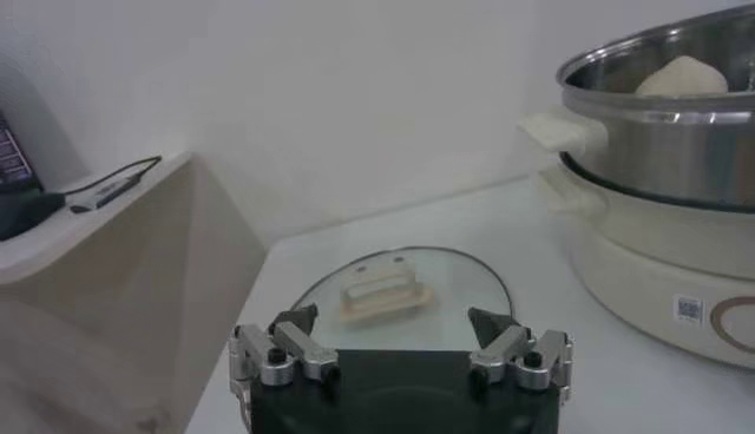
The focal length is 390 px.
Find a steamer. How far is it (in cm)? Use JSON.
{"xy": [661, 252], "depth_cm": 29.4}
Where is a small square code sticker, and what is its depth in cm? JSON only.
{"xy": [687, 310], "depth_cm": 29.9}
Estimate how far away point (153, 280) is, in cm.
78.6
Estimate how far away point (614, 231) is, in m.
0.325
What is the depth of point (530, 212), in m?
0.568
